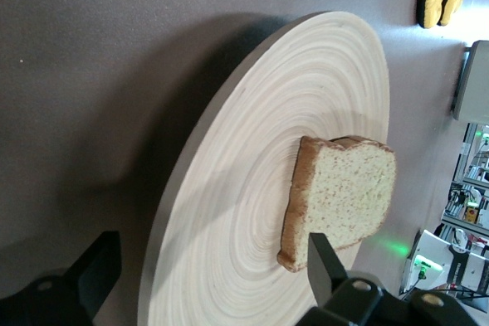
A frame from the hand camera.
Query: How much should the hand move in the plane normal to the approach direction to point right at the bread near (344, 176) in centimetres? Positive means left and down.
Result: (-11.0, -1.0)
Query: Tell me how much farther the gripper must advance to line up with the bread near (344, 176). [centimetres]
Result: 12.7
